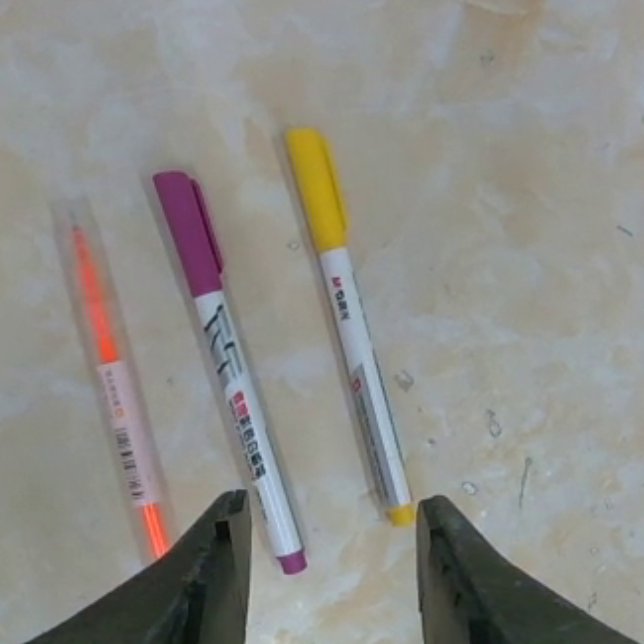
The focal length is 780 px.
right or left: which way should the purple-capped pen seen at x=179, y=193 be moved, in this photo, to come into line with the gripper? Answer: right
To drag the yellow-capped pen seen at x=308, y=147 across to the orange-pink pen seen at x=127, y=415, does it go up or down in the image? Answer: down
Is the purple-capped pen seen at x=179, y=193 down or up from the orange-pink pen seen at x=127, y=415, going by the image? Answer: up
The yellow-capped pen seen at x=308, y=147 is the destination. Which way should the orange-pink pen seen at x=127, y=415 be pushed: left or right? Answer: right
